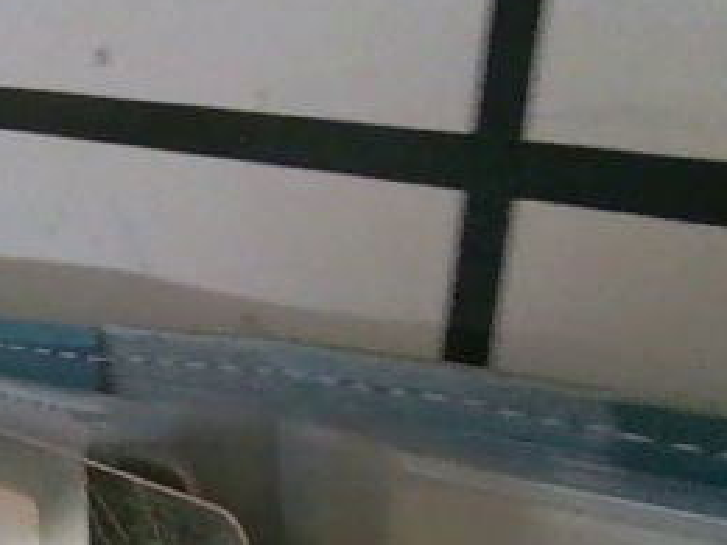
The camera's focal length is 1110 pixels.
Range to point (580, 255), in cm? Somewhere near 8.0 cm.
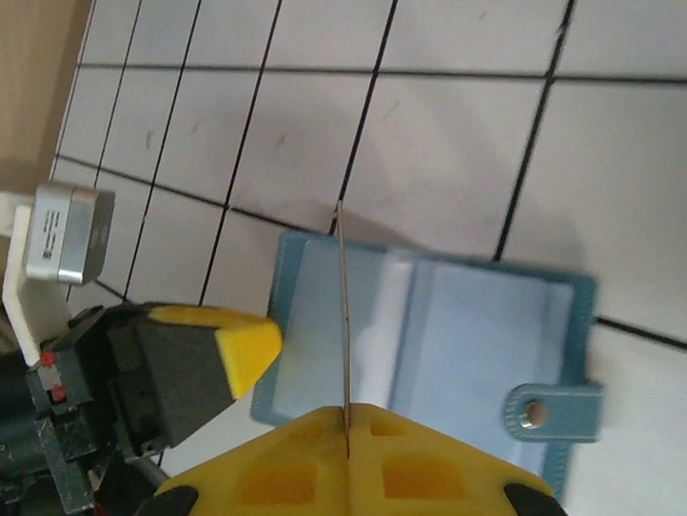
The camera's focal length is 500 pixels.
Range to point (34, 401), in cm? Somewhere near 18.6 cm.
